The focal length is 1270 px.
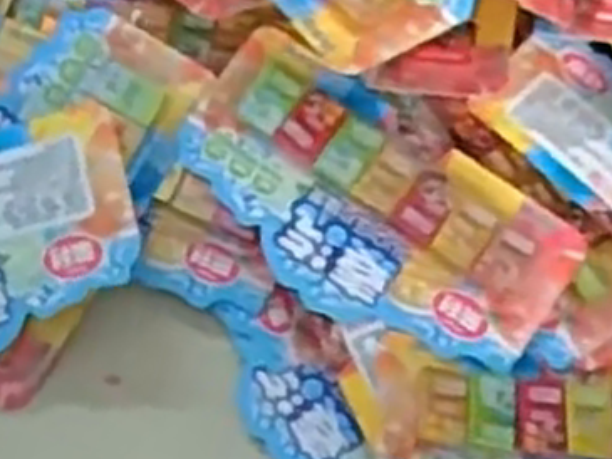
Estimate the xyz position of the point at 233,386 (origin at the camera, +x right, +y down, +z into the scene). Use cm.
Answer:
(-2.6, 5.8, 46.8)

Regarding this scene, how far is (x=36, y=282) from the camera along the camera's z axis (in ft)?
1.465

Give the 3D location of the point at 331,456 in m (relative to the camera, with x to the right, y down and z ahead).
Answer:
(0.009, 0.081, 0.458)

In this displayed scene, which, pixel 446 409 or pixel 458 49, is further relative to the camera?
pixel 458 49

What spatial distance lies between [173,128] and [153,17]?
0.163 ft

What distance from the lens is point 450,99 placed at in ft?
1.618

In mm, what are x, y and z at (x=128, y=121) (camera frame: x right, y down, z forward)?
(-65, -40, 465)

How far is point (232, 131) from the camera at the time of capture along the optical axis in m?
0.470

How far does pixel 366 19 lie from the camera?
441 millimetres

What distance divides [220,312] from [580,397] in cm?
13.2

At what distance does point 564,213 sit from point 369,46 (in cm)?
10.2

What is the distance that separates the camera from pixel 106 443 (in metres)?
0.450

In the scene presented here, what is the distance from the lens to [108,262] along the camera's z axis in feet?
1.458

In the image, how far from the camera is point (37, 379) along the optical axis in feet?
1.521

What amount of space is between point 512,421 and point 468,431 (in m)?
0.016

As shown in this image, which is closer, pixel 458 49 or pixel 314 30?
pixel 314 30

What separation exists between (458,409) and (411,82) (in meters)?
0.125

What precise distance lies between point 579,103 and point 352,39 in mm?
105

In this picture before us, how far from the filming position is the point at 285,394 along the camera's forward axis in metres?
0.466

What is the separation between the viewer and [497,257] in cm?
46.1
